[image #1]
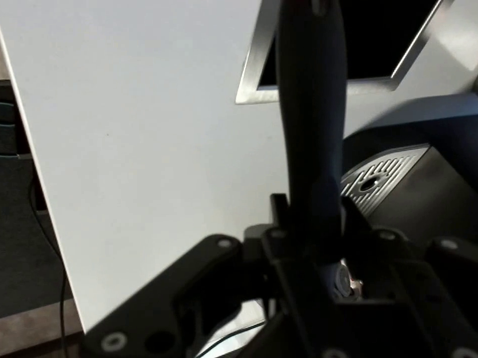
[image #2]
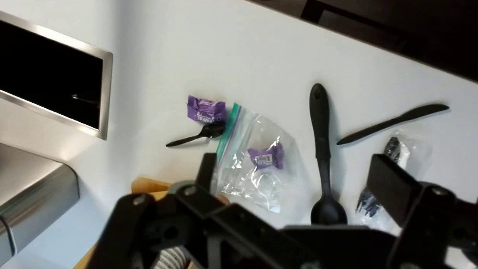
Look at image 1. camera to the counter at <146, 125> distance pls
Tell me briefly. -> Maybe 288 millimeters.
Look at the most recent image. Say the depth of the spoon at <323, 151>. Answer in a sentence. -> The spoon at <323, 151> sits about 448 millimeters away.
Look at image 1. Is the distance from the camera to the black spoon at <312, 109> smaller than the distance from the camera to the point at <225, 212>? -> Yes
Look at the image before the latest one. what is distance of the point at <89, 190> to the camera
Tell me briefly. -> 319 millimeters or so.
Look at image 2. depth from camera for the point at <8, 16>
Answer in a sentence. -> I'd estimate 527 millimeters.
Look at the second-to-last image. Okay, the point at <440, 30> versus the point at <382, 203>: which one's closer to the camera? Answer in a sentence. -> The nearer one is the point at <440, 30>.
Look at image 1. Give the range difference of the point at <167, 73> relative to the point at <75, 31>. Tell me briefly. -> 45 millimeters behind.
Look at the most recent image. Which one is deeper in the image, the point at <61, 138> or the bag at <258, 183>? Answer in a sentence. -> I think the point at <61, 138>.
